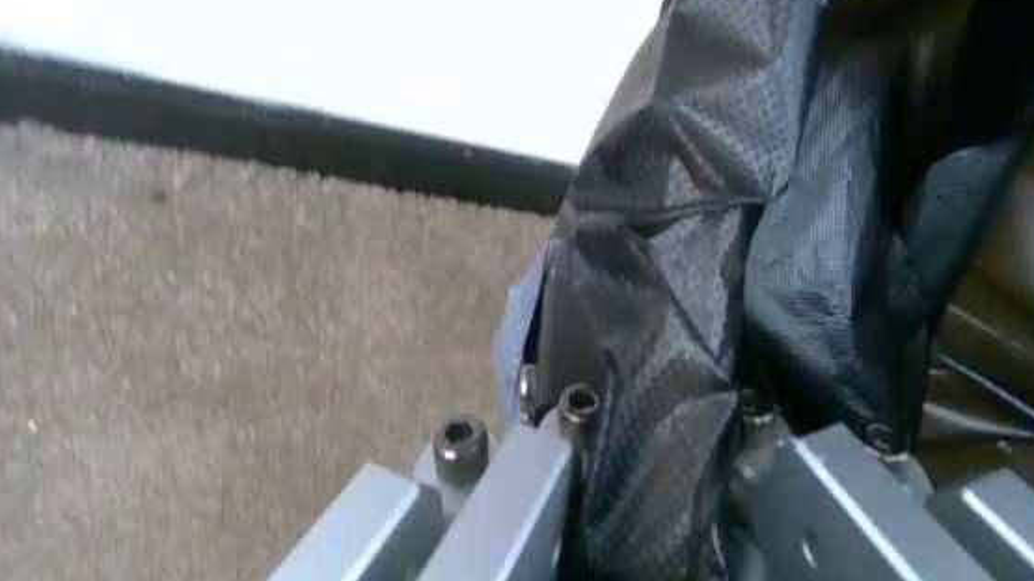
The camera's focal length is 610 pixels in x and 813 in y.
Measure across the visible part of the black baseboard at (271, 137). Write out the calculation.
Real size ≈ 4.4 cm
Opposite edges: (266, 163), (278, 105)
Size in pixels = √((278 - 266)² + (163 - 105)²) = 59 px
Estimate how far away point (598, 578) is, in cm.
8.8
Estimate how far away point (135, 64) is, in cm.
37.1
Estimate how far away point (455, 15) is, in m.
0.384
